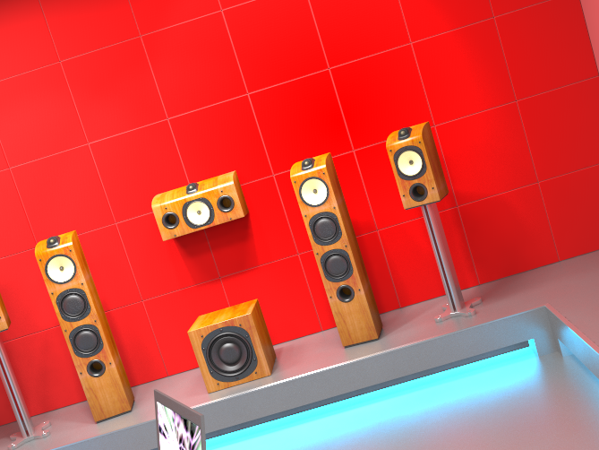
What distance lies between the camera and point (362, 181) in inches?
186

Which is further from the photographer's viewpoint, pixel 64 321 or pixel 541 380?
pixel 64 321

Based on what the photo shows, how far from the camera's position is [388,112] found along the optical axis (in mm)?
4674

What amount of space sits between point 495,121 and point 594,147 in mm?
606

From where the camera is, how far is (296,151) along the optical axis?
473cm

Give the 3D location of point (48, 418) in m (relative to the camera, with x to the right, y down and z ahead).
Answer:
(-1.52, 1.17, 4.87)

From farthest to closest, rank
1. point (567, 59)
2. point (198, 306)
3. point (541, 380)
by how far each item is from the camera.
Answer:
1. point (198, 306)
2. point (567, 59)
3. point (541, 380)

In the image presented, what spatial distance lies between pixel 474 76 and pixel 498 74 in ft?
0.45

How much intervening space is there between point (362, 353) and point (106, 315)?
1700 millimetres

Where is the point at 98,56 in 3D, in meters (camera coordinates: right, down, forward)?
(-1.18, -0.98, 4.72)

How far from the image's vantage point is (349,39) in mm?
4633

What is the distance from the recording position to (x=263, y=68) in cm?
468

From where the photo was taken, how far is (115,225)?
4.84m

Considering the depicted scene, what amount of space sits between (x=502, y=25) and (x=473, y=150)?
0.73 metres

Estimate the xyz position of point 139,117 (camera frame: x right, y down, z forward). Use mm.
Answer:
(-947, -633, 4752)

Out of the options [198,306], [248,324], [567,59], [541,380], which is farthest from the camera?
[198,306]

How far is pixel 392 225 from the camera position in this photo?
15.6 feet

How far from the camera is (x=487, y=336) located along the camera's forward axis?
4.02 m

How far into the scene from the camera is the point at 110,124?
4768mm

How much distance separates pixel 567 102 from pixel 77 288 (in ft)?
9.95

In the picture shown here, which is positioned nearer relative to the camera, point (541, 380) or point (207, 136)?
point (541, 380)

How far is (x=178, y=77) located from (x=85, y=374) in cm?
177

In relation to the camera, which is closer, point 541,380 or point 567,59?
point 541,380
